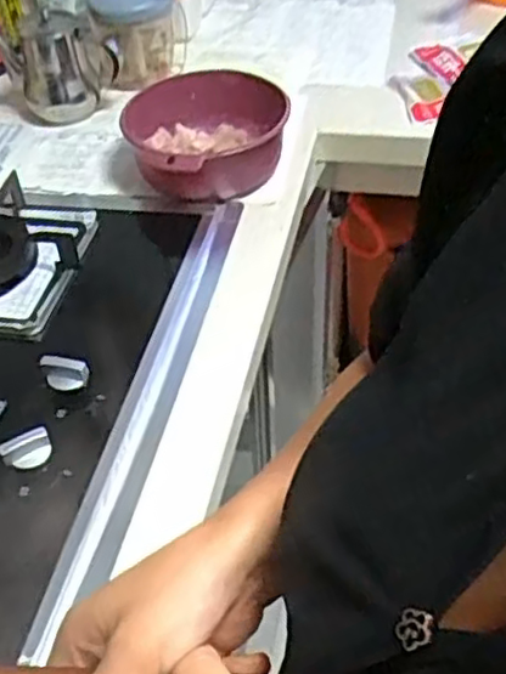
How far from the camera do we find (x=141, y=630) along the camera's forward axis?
30.6cm

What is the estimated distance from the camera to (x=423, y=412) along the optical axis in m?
0.32

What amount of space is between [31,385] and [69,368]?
0.166 feet

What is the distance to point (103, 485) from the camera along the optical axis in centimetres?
71.5

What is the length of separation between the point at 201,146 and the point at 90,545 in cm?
63.6

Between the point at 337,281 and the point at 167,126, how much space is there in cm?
50.6

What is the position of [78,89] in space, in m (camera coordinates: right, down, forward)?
(-0.246, -0.347, 1.167)

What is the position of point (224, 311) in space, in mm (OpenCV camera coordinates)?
(-35, -30, 997)

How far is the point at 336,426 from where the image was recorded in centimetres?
32.6

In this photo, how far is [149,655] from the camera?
0.30 m

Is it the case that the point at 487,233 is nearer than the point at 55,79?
Yes

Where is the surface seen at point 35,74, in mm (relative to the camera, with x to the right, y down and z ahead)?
(-304, -365, 1158)

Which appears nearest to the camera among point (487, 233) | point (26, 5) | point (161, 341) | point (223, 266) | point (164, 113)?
point (487, 233)

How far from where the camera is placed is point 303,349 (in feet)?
4.58

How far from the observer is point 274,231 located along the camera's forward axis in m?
1.00

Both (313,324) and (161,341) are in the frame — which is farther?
(313,324)

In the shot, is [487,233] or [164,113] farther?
[164,113]

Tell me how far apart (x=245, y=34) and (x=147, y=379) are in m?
0.79

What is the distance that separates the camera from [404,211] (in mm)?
1456

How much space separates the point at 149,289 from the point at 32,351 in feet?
0.57

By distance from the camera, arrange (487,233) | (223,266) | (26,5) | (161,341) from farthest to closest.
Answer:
1. (26,5)
2. (223,266)
3. (161,341)
4. (487,233)

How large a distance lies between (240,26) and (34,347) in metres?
0.79

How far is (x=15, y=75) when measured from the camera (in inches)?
48.28
